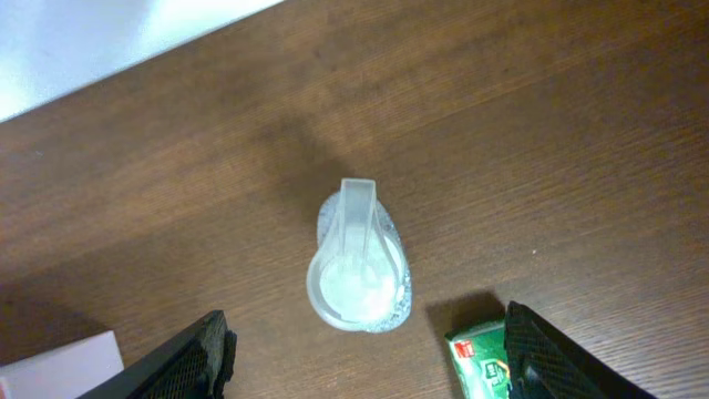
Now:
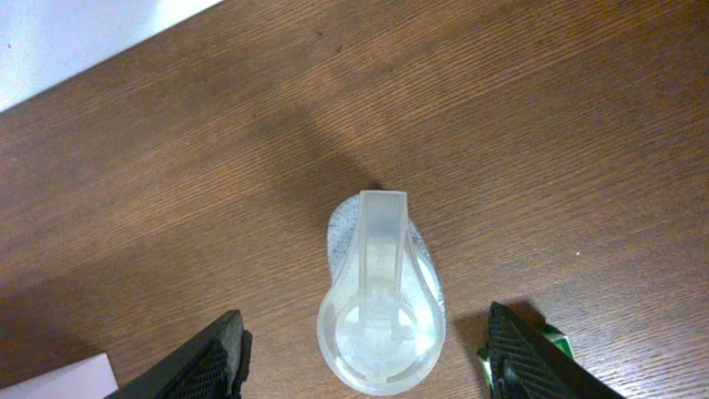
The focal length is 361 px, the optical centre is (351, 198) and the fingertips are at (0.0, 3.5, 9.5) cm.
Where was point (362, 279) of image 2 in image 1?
[341, 246]
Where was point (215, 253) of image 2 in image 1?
[217, 242]
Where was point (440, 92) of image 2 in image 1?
[420, 109]
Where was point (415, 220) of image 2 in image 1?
[395, 218]
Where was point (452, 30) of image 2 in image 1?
[432, 57]
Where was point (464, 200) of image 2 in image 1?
[438, 202]
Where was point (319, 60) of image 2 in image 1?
[317, 77]
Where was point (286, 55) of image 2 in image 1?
[288, 72]
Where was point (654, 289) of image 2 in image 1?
[597, 284]
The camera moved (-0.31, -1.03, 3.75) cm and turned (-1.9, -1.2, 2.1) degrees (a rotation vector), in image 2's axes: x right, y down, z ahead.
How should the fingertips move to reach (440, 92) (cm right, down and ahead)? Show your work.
Same point in image 1: (420, 109)
Lens distortion: small
Corrected for the turn = (420, 109) rotated by (1.9, 1.2, -2.1) degrees = (425, 93)
Parallax in x = 425 − 440 = -15 px
Pixels from centre = 425 − 351 = 74 px
Depth = (focal length × move right − pixels from centre × move ahead) / parallax = (361 × (-0.31) − 74 × 3.75) / (-15) = (-111.91 − 277.5) / (-15) = -389.41 / (-15) = 26.0 cm
Right of the camera = (x − centre x) × depth / focal length = (440 − 351) × 26.0 / 361 = 6.4 cm
Down from the camera = (y − centre y) × depth / focal length = (92 − 198) × 26.0 / 361 = -7.6 cm
From the fingertips = (right, down, depth) − fingertips = (6.4, -7.6, 26.0) − (0.0, 3.5, 9.5) = (6.4, -11.1, 16.5) cm
Would the fingertips close on that exact spot? no
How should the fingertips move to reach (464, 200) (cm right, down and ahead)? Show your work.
Same point in image 1: (438, 202)
Lens distortion: small
Corrected for the turn = (438, 202) rotated by (1.9, 1.2, -2.1) degrees = (446, 187)
Parallax in x = 446 − 464 = -18 px
Pixels from centre = 446 − 351 = 95 px
Depth = (focal length × move right − pixels from centre × move ahead) / parallax = (361 × (-0.31) − 95 × 3.75) / (-18) = (-111.91 − 356.25) / (-18) = -468.16 / (-18) = 26.0 cm
Right of the camera = (x − centre x) × depth / focal length = (464 − 351) × 26.0 / 361 = 8.1 cm
Down from the camera = (y − centre y) × depth / focal length = (200 − 198) × 26.0 / 361 = 0.1 cm
From the fingertips = (right, down, depth) − fingertips = (8.1, 0.1, 26.0) − (0.0, 3.5, 9.5) = (8.1, -3.4, 16.5) cm
Would the fingertips close on that exact spot? no
